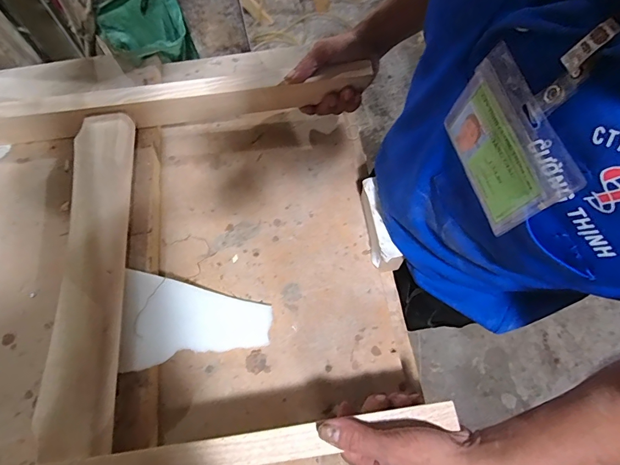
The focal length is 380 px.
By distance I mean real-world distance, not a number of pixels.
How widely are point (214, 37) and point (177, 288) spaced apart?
461 millimetres

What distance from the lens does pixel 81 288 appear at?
45.2cm

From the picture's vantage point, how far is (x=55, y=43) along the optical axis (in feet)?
4.45

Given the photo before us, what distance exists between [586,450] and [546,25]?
13.01 inches

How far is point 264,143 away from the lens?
63.1cm

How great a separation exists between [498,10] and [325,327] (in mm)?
394

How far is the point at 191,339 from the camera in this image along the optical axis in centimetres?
48.8

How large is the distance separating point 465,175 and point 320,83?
1.065ft

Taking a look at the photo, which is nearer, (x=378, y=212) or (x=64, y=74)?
(x=378, y=212)

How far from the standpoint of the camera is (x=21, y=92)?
65.0 centimetres

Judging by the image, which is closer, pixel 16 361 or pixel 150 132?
pixel 16 361

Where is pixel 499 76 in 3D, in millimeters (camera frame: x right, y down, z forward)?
(117, -96, 236)

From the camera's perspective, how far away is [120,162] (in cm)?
52.7

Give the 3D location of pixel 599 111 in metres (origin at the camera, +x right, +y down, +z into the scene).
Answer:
(0.144, -0.060, 0.191)

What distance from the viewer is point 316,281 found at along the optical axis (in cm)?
53.7

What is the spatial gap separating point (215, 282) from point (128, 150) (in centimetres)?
22.3

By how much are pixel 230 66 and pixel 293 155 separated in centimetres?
23.3

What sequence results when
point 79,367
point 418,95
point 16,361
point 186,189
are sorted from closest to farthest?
1. point 418,95
2. point 79,367
3. point 16,361
4. point 186,189

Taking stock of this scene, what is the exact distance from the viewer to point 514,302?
0.48 m

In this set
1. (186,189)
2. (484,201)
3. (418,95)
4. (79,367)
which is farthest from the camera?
(186,189)

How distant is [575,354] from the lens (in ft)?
4.19

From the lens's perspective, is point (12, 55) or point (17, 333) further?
point (12, 55)

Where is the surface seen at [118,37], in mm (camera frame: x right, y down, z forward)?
(-352, -360, 707)
